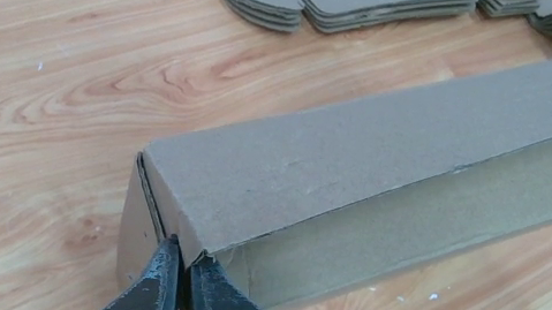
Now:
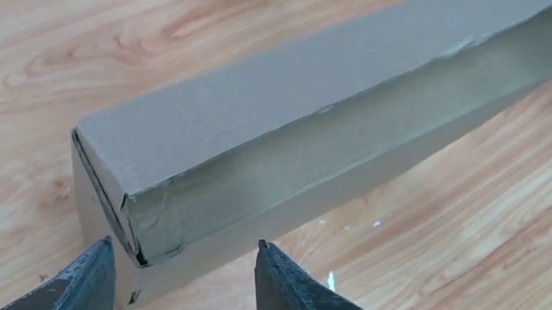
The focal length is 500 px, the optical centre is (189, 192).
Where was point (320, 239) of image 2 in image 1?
[370, 308]
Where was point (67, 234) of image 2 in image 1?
[91, 278]
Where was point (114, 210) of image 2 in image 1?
moved
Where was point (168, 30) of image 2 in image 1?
[218, 69]
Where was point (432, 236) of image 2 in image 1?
out of view
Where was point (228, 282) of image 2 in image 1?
out of view
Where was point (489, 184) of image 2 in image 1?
out of view
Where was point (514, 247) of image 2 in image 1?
out of view
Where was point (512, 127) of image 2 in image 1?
out of view
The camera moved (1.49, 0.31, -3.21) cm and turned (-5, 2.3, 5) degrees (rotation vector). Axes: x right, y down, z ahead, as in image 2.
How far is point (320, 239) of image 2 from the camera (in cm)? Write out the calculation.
Same point in image 1: (370, 308)
Lens distortion: small
Corrected for the turn = (370, 308) rotated by (5, -2.3, -5) degrees = (352, 247)
Disparity in x = 352 - 320 = 32 px
Pixels from centre = 352 - 189 = 163 px
Depth = (focal length · move right - pixels from centre · move ahead) / disparity = (500 · 1.49 - 163 · (-3.21)) / 32 = (745 - (-523.23)) / 32 = 1268.23 / 32 = 39.6 cm
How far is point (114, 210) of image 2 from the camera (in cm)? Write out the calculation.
Same point in image 1: it moved, so can't triangulate
Depth by eye ≈ 17.2 cm
